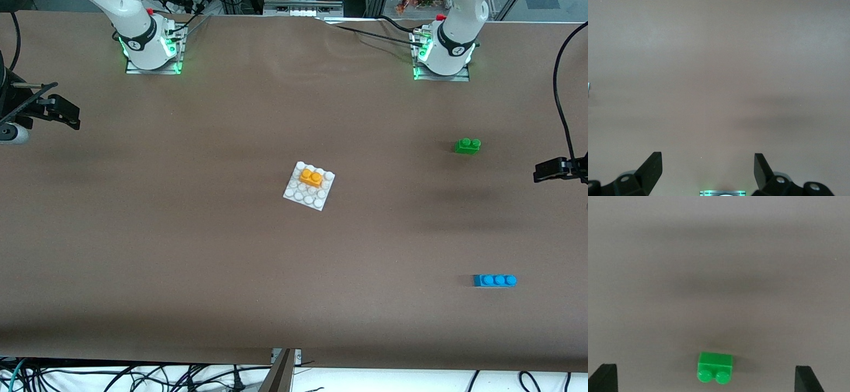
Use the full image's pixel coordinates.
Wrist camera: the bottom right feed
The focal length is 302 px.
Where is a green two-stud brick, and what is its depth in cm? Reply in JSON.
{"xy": [714, 367], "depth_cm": 54.8}
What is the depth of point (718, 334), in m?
0.577
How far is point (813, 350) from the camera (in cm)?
58.2
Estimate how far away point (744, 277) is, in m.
0.545
